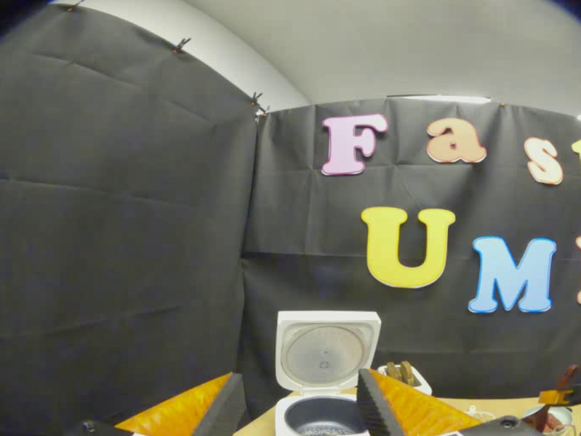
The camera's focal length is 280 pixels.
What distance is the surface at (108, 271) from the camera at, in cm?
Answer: I'd estimate 66.0 centimeters.
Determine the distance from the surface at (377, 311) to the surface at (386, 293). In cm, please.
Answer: Somewhere around 8.9 centimeters.
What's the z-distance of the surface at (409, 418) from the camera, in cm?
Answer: Looks like 7.3 centimeters.
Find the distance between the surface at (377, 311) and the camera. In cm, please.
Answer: That's 94.2 centimeters.
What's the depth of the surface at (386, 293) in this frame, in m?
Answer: Depth: 0.949 meters.
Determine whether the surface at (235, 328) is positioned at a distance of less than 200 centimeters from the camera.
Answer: Yes.
